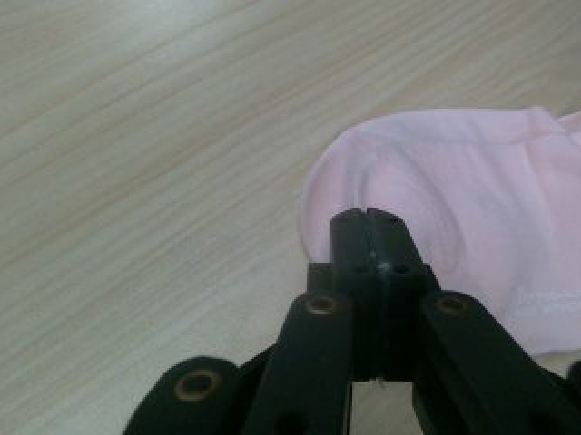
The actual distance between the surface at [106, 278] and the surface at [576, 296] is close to 16.3 centimeters.
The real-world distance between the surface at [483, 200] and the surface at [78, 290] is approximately 14.8 centimeters.
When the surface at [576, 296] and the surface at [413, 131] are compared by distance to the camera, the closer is the surface at [576, 296].
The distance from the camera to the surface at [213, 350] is 13.4 centimeters.
